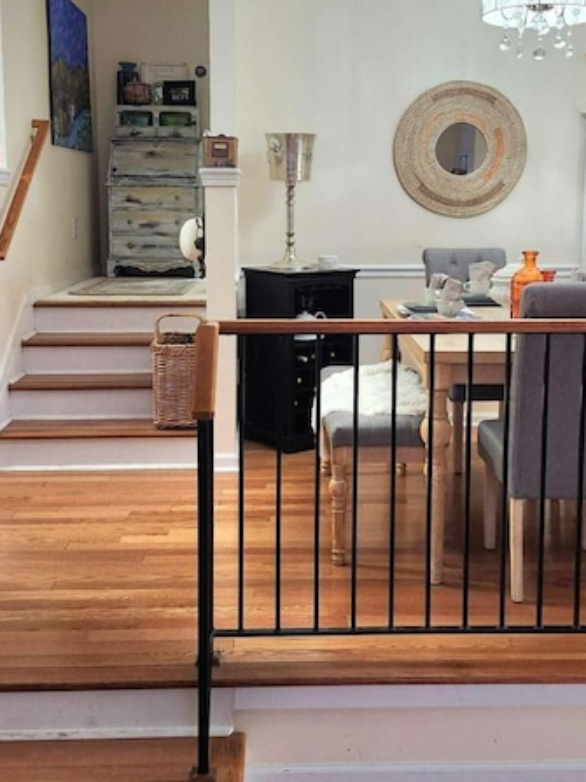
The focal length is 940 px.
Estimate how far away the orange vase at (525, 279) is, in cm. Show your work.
Opposite edges: (538, 254), (511, 317)
Physical size ≈ 25.6 cm
Size in the image = √((538 - 511)² + (317 - 254)²) = 69 px
Distance from the camera = focal length × physical size / size in the image = 940 × 25.6 / 69 = 348.8 cm
